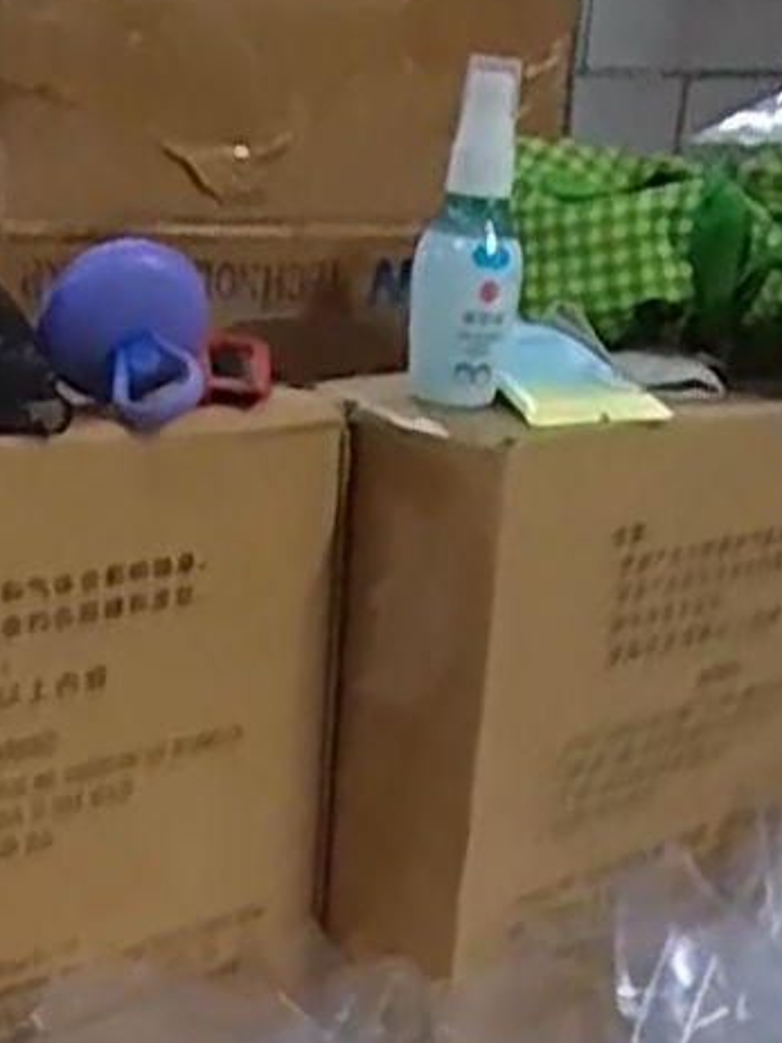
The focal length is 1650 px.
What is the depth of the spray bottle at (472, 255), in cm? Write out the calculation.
Edge pixels: (494, 55), (450, 409)
Real size ≈ 12.8 cm
Size in pixels = √((494 - 450)² + (409 - 55)²) = 357 px
Depth = focal length · real size / size in pixels = 1650 · 12.8 / 357 = 59.2 cm
